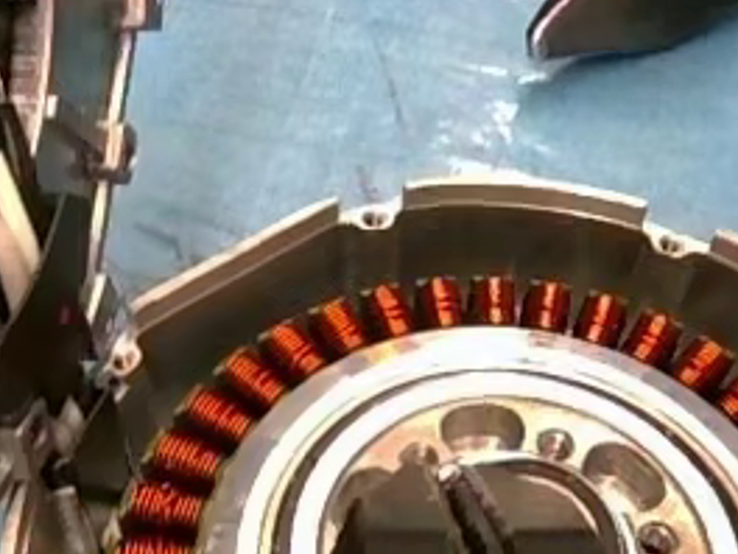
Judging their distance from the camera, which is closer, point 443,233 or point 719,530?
point 719,530

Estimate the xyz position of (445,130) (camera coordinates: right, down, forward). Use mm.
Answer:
(13, -24, 191)

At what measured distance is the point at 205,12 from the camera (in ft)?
0.696

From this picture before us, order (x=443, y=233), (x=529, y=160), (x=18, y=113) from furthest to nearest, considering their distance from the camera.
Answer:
(x=529, y=160) → (x=443, y=233) → (x=18, y=113)

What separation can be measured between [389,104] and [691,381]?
91 mm

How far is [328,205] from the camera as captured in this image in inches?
4.99

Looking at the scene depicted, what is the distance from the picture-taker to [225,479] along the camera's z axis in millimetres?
110

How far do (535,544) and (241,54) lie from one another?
142 mm

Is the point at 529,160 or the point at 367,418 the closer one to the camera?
the point at 367,418

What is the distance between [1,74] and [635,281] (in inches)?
2.87

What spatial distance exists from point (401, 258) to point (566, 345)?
2.2 centimetres

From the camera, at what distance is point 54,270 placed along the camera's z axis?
0.100 m

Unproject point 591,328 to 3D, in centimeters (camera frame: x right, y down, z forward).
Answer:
(2.5, 0.6, 12.6)

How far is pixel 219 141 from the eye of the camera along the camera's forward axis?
0.611 ft

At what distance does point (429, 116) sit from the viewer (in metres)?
0.194

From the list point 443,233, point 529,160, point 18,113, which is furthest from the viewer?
point 529,160

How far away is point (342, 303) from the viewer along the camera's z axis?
128mm

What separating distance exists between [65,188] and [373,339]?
0.039m

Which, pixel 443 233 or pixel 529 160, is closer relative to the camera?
pixel 443 233

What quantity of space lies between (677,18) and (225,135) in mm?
86

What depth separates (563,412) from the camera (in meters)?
0.116

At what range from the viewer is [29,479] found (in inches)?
3.90

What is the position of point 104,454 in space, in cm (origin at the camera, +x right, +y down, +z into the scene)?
(-2.7, 1.8, 11.2)
